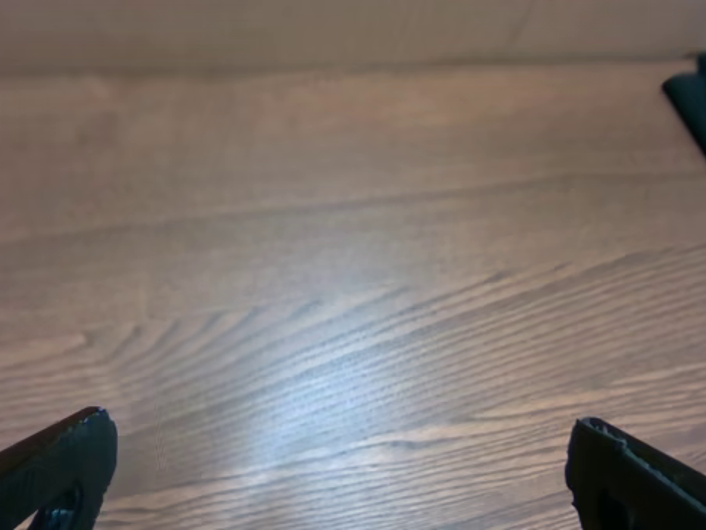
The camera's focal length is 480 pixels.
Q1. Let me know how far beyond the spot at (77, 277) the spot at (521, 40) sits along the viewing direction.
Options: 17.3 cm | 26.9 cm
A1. 17.3 cm

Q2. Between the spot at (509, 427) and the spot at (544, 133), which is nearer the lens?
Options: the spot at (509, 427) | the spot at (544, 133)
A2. the spot at (509, 427)

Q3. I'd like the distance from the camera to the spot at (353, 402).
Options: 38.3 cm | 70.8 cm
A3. 38.3 cm

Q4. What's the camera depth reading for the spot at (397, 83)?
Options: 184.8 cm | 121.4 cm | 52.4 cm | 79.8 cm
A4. 52.4 cm

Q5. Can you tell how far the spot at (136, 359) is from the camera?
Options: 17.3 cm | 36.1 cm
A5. 36.1 cm

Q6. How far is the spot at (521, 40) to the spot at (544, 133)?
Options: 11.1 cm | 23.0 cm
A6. 11.1 cm

